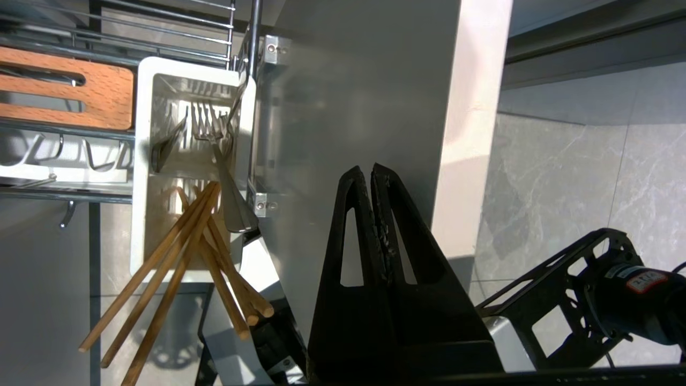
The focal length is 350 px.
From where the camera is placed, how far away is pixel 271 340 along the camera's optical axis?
666mm

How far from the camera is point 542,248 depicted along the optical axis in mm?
1071

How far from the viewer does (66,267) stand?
2.064 ft

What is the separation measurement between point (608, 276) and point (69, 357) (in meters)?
0.90

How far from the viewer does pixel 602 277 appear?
41.1 centimetres

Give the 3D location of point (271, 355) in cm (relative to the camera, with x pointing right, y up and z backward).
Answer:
(-13.5, -30.8, -66.9)

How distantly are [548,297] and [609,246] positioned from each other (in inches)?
4.56

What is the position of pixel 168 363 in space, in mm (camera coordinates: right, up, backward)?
(-423, -410, -843)

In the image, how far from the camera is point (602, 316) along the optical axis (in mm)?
411

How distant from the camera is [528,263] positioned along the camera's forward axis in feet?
3.53

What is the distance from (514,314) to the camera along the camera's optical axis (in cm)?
38.6

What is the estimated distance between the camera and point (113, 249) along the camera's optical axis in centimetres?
76.7

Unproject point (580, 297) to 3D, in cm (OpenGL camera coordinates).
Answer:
(28.9, -12.2, -41.2)

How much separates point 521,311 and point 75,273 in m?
0.77

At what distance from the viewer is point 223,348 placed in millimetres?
630
